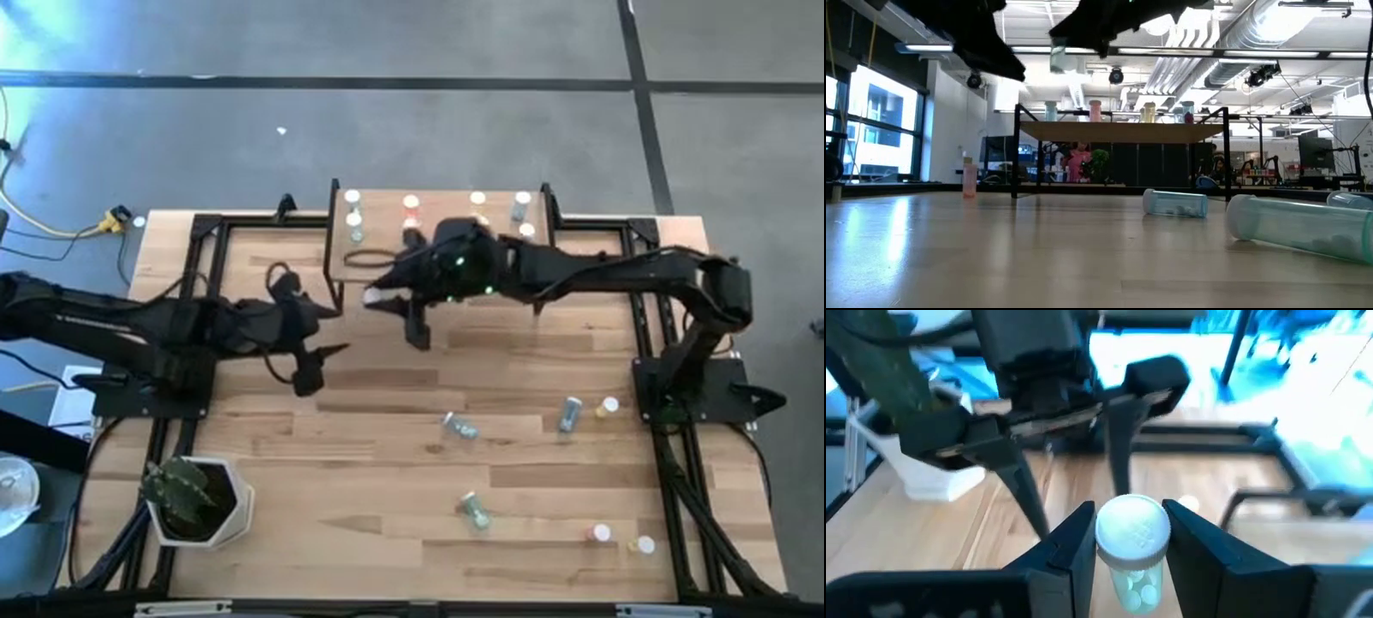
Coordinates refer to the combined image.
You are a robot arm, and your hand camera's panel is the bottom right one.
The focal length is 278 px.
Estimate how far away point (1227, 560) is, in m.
0.061
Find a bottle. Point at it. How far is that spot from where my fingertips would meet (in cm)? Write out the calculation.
Where the fingertips would meet: pixel (1132, 511), depth ≈ 10.9 cm
Bottle: pixel (1132, 544), depth ≈ 8.7 cm
Forward = object depth - fingertip depth = 8.7 - 10.9 = -2.2 cm
Right of the fingertips ≈ -0.2 cm
Down from the fingertips ≈ 0.7 cm
Straight-line distance = √(forward² + right² + down²) = √((-2.2)² + (-0.2)² + 0.7²) = 2.3 cm
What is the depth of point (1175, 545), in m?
0.085
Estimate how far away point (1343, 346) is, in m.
3.082
